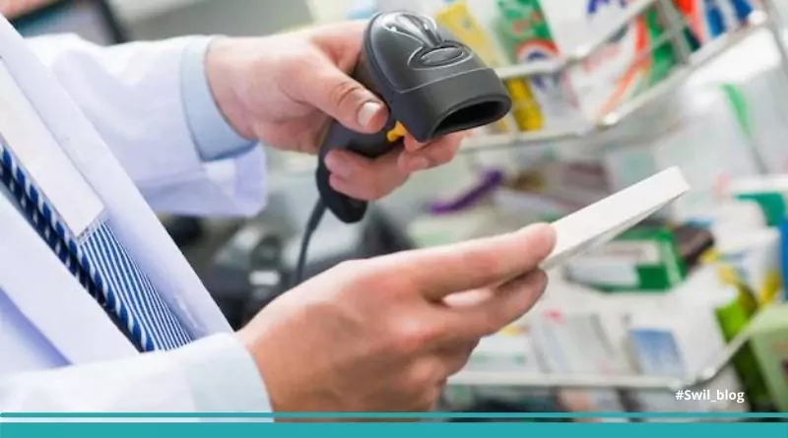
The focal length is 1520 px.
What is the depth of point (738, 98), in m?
1.45
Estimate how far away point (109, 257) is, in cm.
91.3
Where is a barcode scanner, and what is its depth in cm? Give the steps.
Position in the image: (411, 98)
Edges: (296, 281), (458, 41)
Apparent size = √((458 - 296)² + (281 - 41)²) = 290 px
Real size ≈ 17.5 cm
Distance from the camera = focal length × real size / apparent size = 1520 × 17.5 / 290 = 91.7 cm
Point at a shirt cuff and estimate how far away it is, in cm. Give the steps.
Position in the image: (207, 109)
Edges: (187, 46), (223, 157)
Apparent size = √((223 - 187)² + (157 - 46)²) = 117 px
Real size ≈ 8.4 cm
Distance from the camera = focal length × real size / apparent size = 1520 × 8.4 / 117 = 109.1 cm
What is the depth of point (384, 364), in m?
0.80
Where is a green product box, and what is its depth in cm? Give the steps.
Position in the image: (631, 263)
Edges: (564, 272), (681, 256)
Apparent size = √((681 - 564)² + (272 - 256)²) = 118 px
Real size ≈ 10.4 cm
Distance from the camera = focal length × real size / apparent size = 1520 × 10.4 / 118 = 134.0 cm
